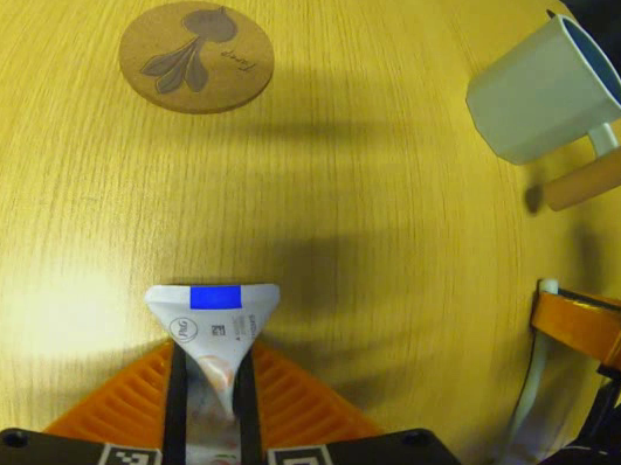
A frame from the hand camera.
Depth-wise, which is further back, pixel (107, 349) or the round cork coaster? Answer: Depth comparison of pixel (107, 349) and the round cork coaster: the farther is the round cork coaster.
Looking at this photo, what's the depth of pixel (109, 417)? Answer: Pixel (109, 417) lies at roughly 82 millimeters from the camera.
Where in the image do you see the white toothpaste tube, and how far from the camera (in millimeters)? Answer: (214, 319), 126 millimeters
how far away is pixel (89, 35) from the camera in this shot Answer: From the look of it, pixel (89, 35) is 147 millimeters from the camera.
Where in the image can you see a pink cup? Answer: There isn't a pink cup in this view.
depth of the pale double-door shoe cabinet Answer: This photo doesn't show any pale double-door shoe cabinet.
